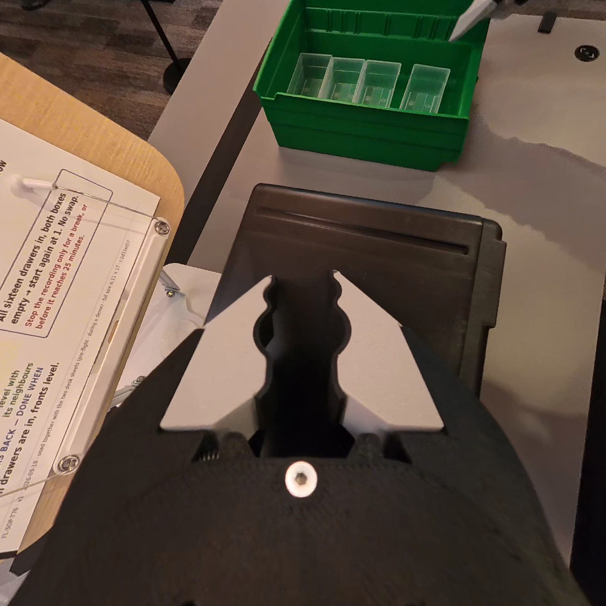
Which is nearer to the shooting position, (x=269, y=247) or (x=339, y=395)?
(x=339, y=395)

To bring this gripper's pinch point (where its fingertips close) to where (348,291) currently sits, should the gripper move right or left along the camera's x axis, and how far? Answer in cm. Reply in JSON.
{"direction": "right", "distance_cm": 2.1}

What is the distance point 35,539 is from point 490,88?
76.9cm

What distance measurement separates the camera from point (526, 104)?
408 millimetres

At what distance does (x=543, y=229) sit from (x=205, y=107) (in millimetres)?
602

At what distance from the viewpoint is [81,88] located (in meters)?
1.533

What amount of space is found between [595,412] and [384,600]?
17.23 inches

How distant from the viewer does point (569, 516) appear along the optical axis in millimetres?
282

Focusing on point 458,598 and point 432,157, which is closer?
point 458,598

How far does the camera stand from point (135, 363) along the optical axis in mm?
373

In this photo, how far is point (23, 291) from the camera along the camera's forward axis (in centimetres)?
18.2

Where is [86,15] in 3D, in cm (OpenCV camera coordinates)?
(-144.3, -191.7, 169.6)

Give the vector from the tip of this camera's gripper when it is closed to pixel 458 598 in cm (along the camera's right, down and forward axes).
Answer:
(2.2, 5.8, -11.5)

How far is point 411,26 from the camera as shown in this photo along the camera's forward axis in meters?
0.390

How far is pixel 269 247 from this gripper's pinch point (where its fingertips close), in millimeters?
32

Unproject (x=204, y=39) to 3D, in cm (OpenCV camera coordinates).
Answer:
(-20.5, -54.8, 52.9)

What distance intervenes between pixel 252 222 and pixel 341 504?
15.9 cm

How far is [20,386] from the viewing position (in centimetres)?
17.9

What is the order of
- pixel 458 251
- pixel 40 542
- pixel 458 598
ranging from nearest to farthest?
pixel 458 598
pixel 458 251
pixel 40 542

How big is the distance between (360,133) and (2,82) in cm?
36.1

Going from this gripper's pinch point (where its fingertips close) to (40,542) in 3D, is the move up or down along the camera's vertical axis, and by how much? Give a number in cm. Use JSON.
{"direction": "down", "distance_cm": 33.4}

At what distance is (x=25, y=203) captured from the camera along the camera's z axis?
0.184 meters

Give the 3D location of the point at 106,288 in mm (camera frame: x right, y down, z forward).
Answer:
(-160, -12, 208)

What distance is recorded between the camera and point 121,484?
0.052m

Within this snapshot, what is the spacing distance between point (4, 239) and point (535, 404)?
1.763 ft

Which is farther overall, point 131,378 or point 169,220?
point 131,378

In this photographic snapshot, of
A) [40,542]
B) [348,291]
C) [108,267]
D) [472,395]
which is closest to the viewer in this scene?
[472,395]
